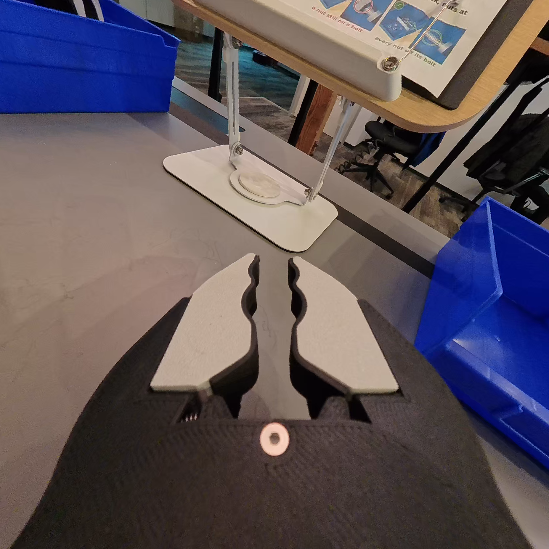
(1) Let me know the depth of the surface at 534,107. Reply in plain English.
Solution: Roughly 2766 mm.
(2) How far does the surface at 207,298 lie from the point of view of this shot? Reply in plain English.
Solution: It's roughly 95 mm from the lens.
(3) For my depth test, please say which of the surface at 269,39 and the surface at 161,128 is the farther object. Reply in plain English.
Solution: Farther: the surface at 161,128
